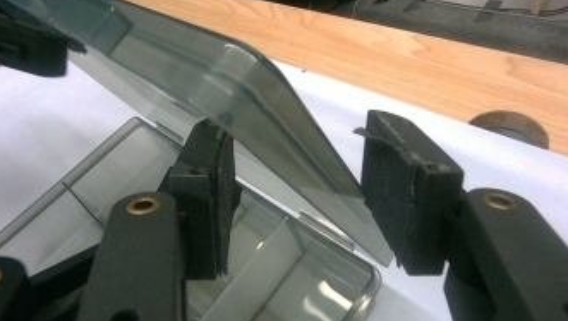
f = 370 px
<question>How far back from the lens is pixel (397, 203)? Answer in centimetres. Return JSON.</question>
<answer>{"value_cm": 8.6}</answer>
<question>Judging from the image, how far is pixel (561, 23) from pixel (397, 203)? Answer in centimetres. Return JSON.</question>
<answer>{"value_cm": 156.0}</answer>
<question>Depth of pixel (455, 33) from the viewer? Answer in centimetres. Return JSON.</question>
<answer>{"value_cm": 136.3}</answer>
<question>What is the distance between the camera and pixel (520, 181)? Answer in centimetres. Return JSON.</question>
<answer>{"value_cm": 21.2}</answer>
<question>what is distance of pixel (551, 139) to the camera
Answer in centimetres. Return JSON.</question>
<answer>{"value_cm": 24.8}</answer>
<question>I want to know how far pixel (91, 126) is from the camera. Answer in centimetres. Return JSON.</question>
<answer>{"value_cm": 33.7}</answer>
